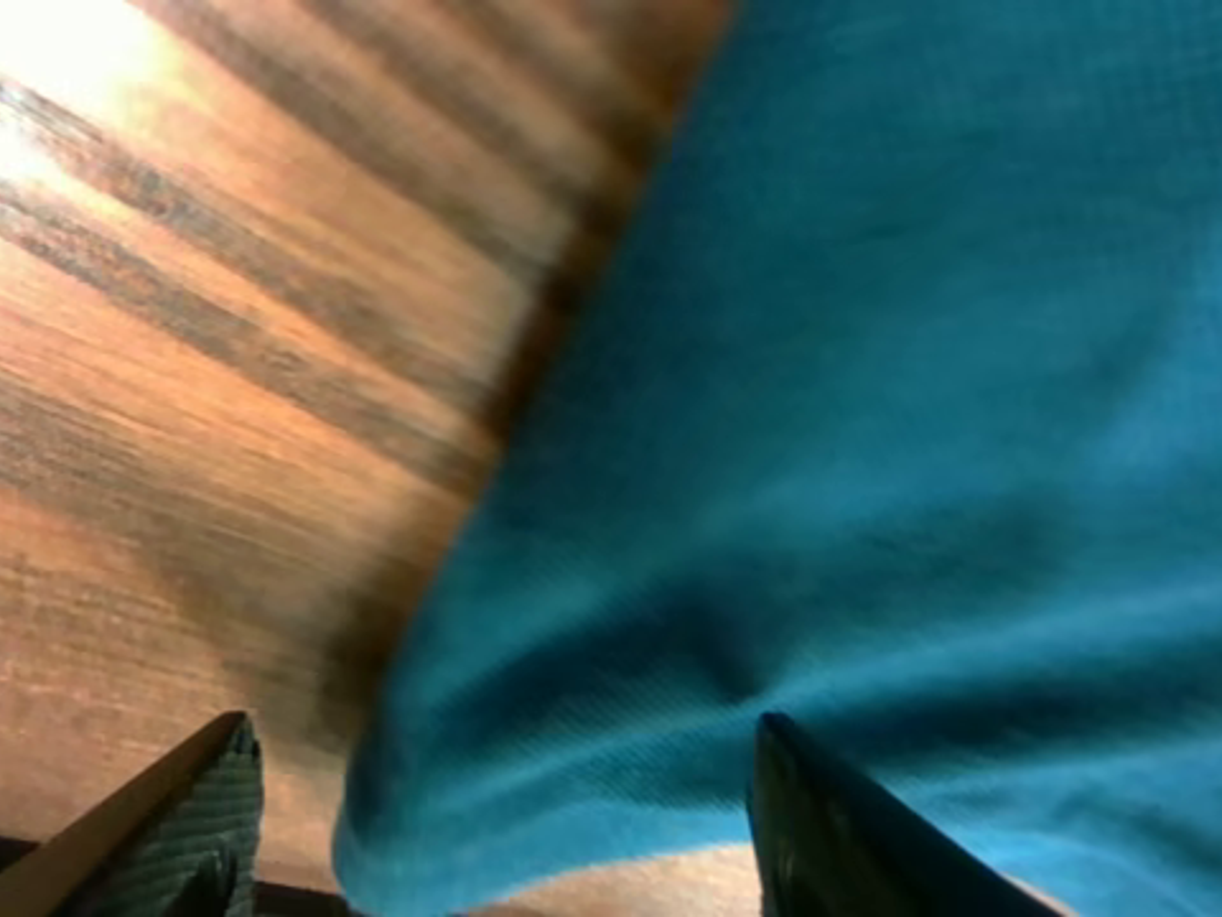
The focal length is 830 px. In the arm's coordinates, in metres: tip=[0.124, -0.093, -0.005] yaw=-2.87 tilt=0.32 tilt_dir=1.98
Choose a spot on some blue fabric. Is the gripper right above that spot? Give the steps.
Blue fabric: pixel (907, 495)
Spot straight below the gripper: (498, 704)
Offset right in the image ≈ 0.042 m
Offset up in the image ≈ 0.029 m
Image right, in the arm's axes = (cos(yaw), sin(yaw)) = (cos(-2.87), sin(-2.87)) = (-0.963, -0.268)
Image up, in the arm's axes = (-sin(yaw), cos(yaw)) = (0.268, -0.963)
Move = offset right × image right + offset up × image up = 0.042 × (-0.963, -0.268) + 0.029 × (0.268, -0.963) = (-0.033, -0.039) m
New position = tip + move = (0.124, -0.093) + (-0.033, -0.039) = (0.091, -0.132) m
Distance to move = √((-0.033)² + (-0.039)²) = 0.051 m
Lined up (within 0.02 m)? 0.051 ≥ 0.02, so no
